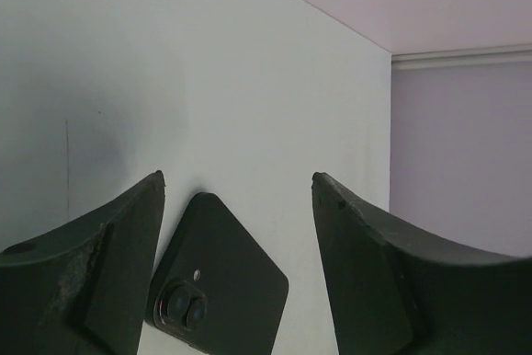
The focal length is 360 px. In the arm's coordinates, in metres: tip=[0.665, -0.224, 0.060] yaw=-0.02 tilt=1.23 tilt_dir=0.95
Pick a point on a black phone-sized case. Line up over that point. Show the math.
Black phone-sized case: at (212, 257)
Spot straight below the gripper: (169, 175)
Gap right in the picture ~ 0.032 m
Gap up in the picture ~ -0.048 m
Picture right, in the arm's axes = (cos(yaw), sin(yaw)) = (cos(-0.02), sin(-0.02)) = (1.000, -0.020)
Picture up, in the arm's axes = (-sin(yaw), cos(yaw)) = (0.020, 1.000)
Move = gap right * picture right + gap up * picture up = 0.032 * (1.000, -0.020) + (-0.048) * (0.020, 1.000) = (0.031, -0.049) m
New position = tip + move = (0.665, -0.224) + (0.031, -0.049) = (0.696, -0.273) m
Length of the move = sqrt(0.031**2 + (-0.049)**2) = 0.058 m
Already lined up (within 0.02 m)? 0.058 >= 0.02, so no
